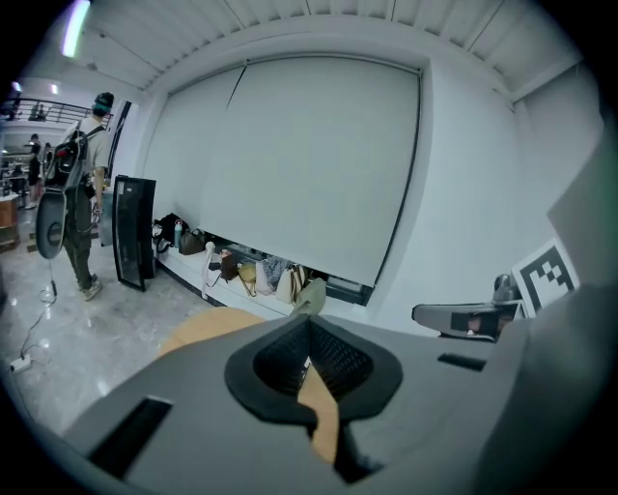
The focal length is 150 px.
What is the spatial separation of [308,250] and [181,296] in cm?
136.7

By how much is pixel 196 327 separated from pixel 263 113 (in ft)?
5.195

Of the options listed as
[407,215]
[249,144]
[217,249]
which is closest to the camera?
[407,215]

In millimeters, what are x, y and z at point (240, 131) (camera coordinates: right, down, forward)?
(-605, -1027, 1032)

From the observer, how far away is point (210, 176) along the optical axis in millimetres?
1163

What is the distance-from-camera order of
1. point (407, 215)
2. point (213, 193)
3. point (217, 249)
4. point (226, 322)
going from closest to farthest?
point (226, 322) < point (407, 215) < point (213, 193) < point (217, 249)

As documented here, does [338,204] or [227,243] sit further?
[227,243]

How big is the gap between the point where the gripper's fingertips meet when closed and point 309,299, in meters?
0.815

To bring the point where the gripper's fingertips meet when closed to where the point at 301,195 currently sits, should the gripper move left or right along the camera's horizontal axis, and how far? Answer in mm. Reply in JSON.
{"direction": "left", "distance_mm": 60}

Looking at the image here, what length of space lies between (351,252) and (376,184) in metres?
0.528

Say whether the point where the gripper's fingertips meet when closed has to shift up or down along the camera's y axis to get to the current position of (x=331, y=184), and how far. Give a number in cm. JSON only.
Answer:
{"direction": "up", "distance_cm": 49.5}

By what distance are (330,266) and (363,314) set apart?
0.478 meters

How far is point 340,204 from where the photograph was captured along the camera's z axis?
3.290 ft

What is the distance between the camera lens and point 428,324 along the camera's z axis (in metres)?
0.139

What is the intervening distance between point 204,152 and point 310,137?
3.607 ft

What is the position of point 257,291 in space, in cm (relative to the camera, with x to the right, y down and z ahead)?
(-38.0, 33.5, 101.7)

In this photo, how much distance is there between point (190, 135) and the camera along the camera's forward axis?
45.27 inches

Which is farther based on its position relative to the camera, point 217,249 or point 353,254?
point 217,249

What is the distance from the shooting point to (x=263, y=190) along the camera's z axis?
1.084 metres

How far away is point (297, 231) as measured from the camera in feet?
3.575

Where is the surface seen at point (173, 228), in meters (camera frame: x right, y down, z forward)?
(-1.434, -0.185, 1.212)

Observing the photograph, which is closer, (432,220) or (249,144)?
(432,220)

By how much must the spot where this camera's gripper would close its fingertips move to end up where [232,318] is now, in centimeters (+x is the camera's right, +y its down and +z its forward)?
(-39.5, 31.3, 53.4)

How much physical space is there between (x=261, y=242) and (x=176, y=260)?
101.4 centimetres

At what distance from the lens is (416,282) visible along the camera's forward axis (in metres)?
0.795

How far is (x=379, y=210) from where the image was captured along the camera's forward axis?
0.968 metres

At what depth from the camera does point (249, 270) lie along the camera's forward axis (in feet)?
3.802
